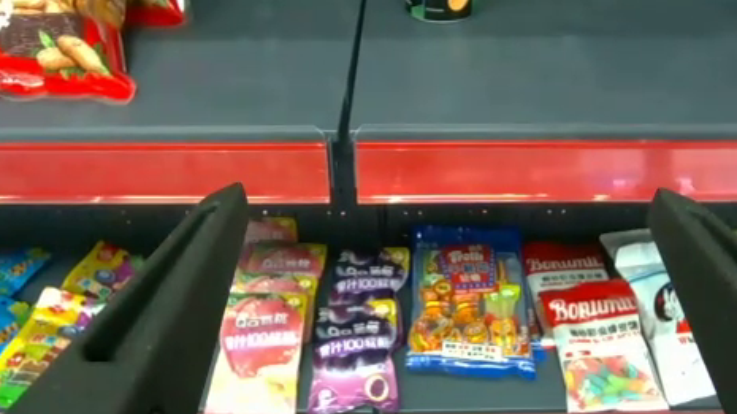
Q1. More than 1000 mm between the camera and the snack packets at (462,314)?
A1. no

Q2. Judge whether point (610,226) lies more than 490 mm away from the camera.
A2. yes

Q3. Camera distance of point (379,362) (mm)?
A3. 622

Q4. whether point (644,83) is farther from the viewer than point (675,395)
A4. no

